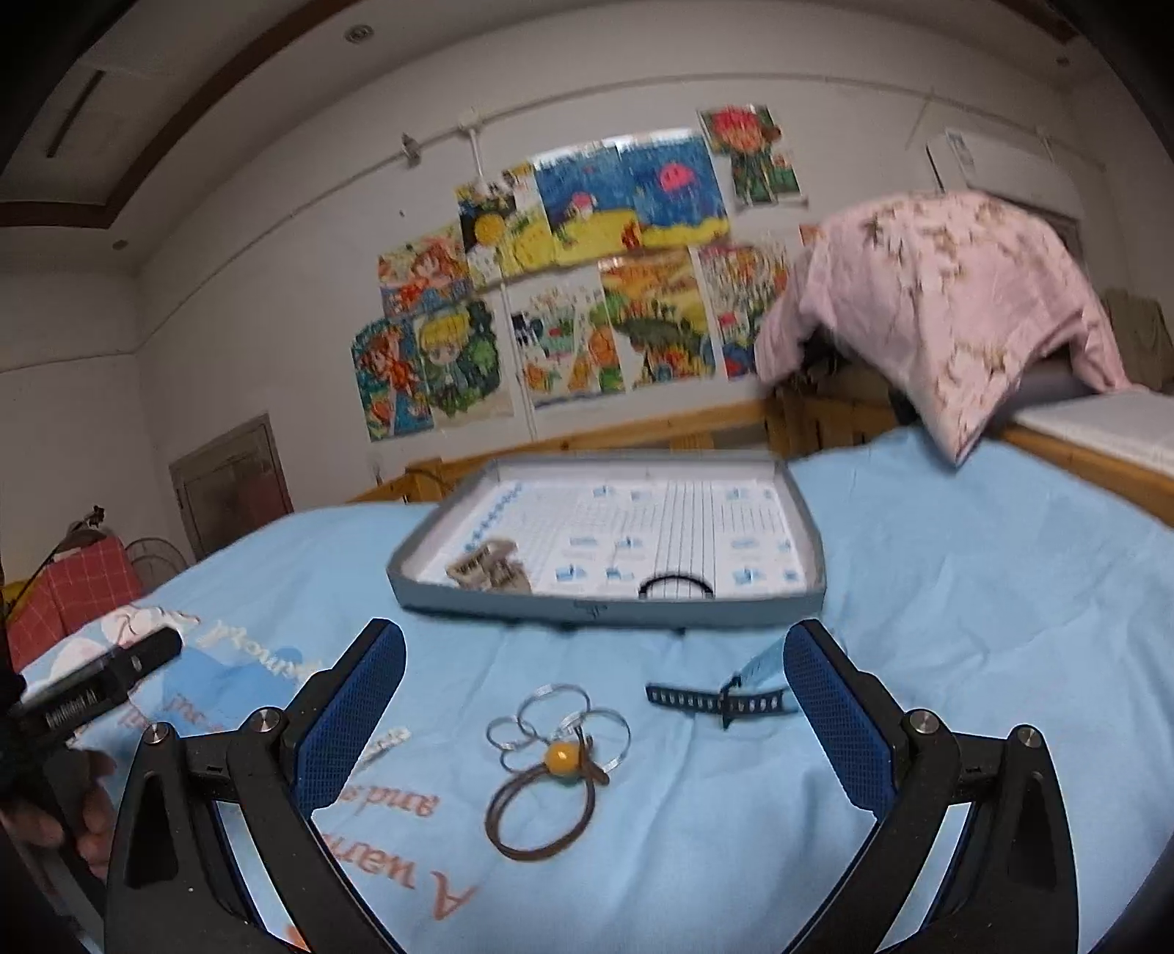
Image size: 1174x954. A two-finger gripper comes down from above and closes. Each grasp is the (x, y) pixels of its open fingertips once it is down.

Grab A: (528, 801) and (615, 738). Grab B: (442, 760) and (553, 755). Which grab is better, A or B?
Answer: A

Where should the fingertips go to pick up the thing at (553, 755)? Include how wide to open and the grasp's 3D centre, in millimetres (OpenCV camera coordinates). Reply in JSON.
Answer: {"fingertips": [[564, 812], [586, 733]], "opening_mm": 54, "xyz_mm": [-8, 135, 193]}

